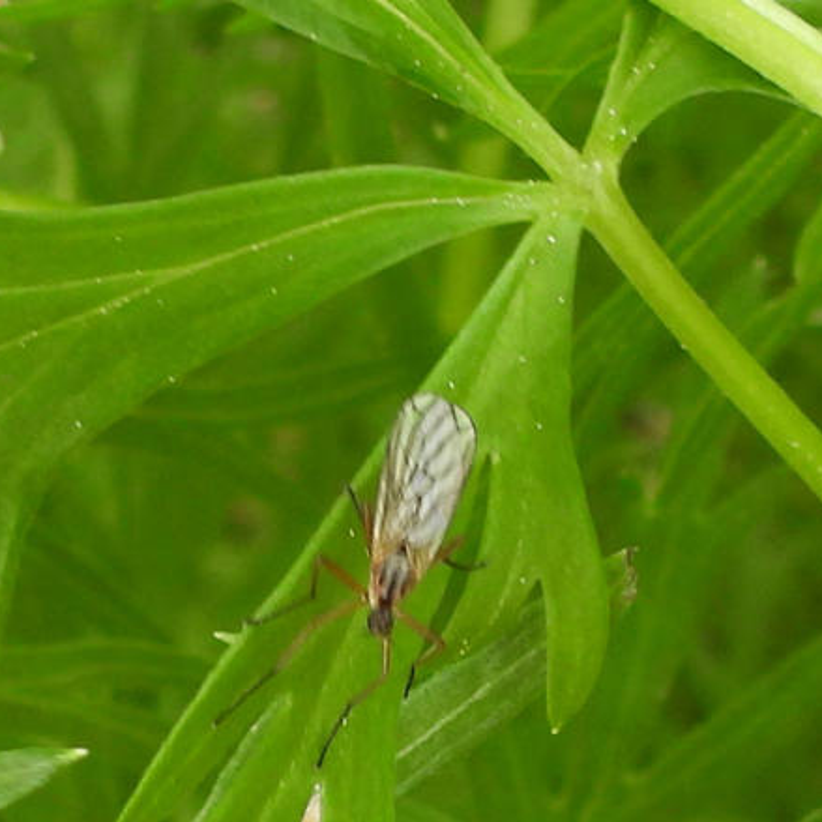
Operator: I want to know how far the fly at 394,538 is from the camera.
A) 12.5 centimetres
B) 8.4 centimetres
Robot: B
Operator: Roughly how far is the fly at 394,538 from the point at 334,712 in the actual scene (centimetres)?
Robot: 0.6 centimetres
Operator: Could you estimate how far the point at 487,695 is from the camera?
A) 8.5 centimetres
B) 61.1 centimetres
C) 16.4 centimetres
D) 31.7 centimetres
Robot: A
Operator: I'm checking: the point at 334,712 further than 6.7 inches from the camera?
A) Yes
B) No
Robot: B
